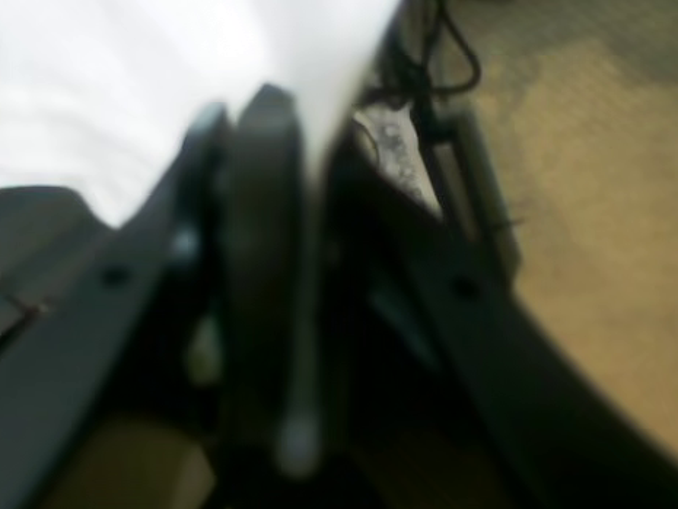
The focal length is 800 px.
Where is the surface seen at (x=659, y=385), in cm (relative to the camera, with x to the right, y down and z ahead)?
(37.2, 15.2, 97.3)

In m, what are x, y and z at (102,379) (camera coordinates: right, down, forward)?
(-0.021, 0.011, 0.070)

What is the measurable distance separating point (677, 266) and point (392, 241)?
898mm

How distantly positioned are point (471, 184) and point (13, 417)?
0.885m

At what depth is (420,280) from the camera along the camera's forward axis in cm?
8.4

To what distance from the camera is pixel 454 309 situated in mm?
80

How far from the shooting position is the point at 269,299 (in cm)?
9.5

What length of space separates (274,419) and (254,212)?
2.6cm

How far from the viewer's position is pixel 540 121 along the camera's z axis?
891 millimetres

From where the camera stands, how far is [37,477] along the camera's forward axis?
0.195 ft

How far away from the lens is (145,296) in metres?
0.081

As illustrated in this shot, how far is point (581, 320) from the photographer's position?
3.179ft

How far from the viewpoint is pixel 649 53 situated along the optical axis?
830mm

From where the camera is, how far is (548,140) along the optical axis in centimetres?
89.7

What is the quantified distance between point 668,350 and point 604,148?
0.252 metres

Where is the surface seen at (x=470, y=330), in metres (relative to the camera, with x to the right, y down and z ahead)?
(0.012, 0.007, 0.077)
